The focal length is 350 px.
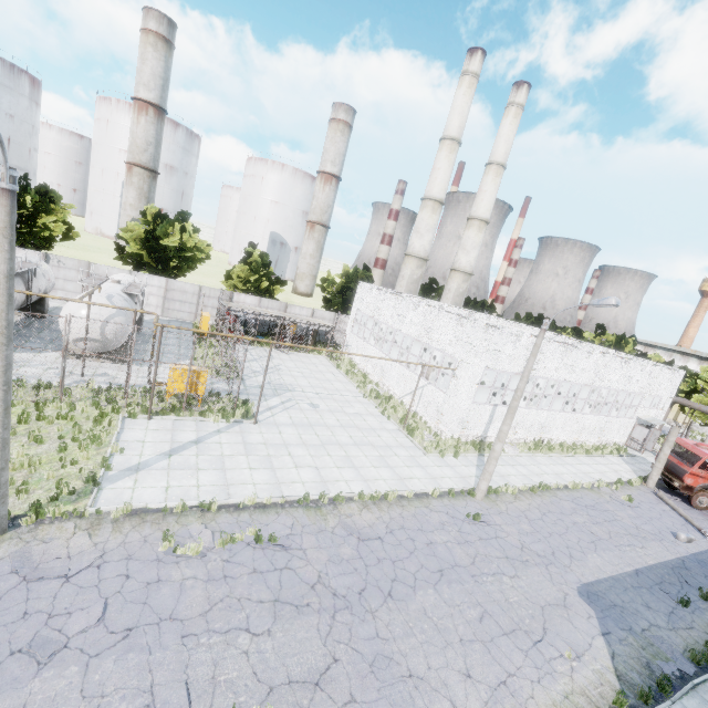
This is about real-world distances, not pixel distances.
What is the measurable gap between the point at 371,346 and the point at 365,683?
26.2 m

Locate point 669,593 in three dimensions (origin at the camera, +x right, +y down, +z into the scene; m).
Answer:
(12.50, 9.48, 14.02)

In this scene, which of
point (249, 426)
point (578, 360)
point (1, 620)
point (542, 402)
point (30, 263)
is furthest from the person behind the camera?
point (542, 402)

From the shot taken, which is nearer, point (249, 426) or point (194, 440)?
point (194, 440)

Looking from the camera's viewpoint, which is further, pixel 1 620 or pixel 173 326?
pixel 173 326

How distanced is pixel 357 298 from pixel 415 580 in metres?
28.6

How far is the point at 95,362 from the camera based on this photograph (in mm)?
20531

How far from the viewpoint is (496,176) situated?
133ft

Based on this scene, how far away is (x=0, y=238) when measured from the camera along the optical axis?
24.5 ft

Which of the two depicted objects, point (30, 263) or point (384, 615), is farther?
point (30, 263)

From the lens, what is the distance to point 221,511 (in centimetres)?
1198

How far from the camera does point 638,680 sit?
9.97 metres

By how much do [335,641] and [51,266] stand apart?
1394 inches

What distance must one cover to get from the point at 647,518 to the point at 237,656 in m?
22.6

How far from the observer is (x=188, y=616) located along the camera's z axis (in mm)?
8477

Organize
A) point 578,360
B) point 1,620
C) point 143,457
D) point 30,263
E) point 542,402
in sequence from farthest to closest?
point 542,402
point 578,360
point 30,263
point 143,457
point 1,620

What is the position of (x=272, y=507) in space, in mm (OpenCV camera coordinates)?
(-2946, 5552, 12828)

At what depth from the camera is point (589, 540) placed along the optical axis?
16.1m

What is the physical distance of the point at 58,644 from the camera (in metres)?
7.28

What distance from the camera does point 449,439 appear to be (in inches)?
892

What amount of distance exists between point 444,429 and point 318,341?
1916 cm

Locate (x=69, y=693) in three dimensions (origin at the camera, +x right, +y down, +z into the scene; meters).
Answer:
(-5.33, 6.35, 6.63)

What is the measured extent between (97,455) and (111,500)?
2.71 metres
